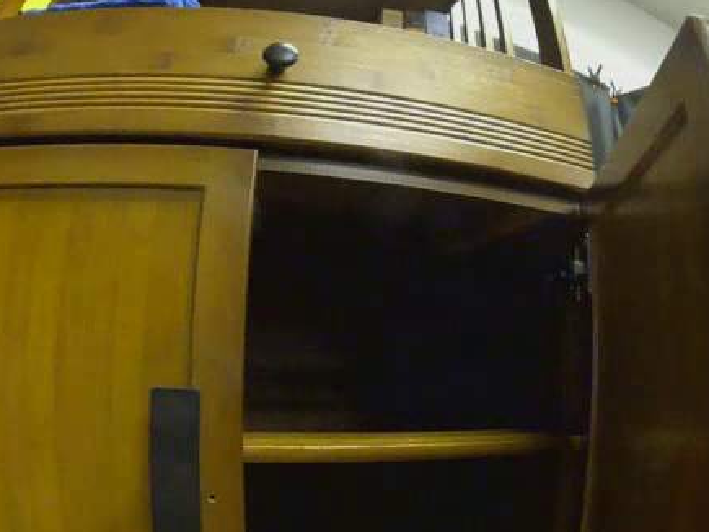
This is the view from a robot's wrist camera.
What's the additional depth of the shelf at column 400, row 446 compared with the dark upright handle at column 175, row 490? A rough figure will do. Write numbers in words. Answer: eight centimetres
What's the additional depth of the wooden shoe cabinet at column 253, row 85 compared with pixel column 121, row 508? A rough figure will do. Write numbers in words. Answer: nine centimetres
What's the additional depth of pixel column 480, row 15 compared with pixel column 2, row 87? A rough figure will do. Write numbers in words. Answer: thirty-seven centimetres
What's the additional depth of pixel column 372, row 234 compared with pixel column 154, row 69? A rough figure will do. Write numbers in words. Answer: twenty-one centimetres
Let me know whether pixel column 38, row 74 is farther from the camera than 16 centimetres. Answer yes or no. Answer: yes
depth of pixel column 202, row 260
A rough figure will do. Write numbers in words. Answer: thirty-three centimetres
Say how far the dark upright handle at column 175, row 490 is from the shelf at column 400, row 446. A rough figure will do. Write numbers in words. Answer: sixteen centimetres
